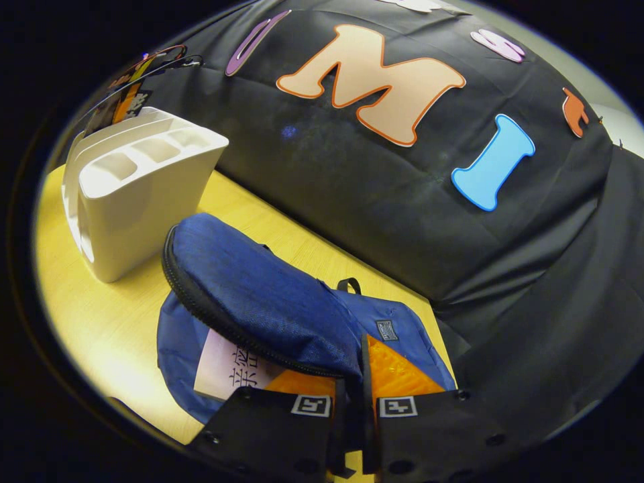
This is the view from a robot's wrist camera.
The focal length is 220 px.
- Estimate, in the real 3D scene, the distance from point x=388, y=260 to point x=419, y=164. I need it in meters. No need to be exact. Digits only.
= 0.30
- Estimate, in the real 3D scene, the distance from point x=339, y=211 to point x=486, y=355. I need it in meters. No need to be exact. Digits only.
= 0.83
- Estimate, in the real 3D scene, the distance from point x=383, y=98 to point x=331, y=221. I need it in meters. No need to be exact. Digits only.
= 0.38
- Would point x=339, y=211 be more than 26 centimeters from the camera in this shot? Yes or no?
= yes
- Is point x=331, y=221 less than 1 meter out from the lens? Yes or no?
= yes
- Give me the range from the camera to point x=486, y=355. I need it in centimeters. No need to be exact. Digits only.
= 53
